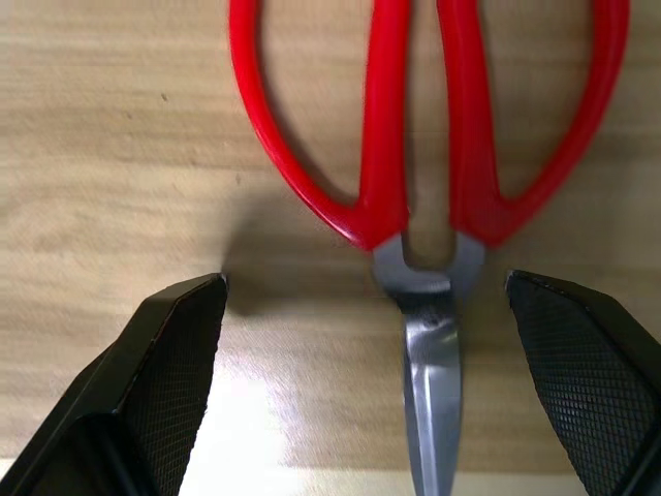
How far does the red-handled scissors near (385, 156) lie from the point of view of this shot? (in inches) 3.7 inches
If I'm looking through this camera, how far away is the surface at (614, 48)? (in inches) 3.5 inches
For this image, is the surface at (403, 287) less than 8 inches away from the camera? yep
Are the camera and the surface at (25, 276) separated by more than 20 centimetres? nope
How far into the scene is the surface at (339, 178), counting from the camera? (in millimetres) 100 millimetres
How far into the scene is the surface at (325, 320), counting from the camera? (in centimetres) 10.3 centimetres
